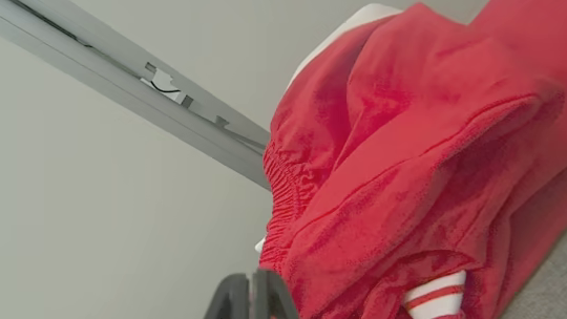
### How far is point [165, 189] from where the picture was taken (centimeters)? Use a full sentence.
Point [165, 189] appears at a camera distance of 71.1 centimeters.

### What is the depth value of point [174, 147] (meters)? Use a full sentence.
Point [174, 147] has a depth from the camera of 0.692 meters.

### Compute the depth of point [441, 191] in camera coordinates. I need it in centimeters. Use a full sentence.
The camera sees point [441, 191] at a depth of 19.9 centimeters.

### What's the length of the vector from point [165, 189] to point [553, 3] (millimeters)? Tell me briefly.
Straight-line distance, point [165, 189] to point [553, 3]: 559 millimeters.

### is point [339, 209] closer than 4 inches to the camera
No

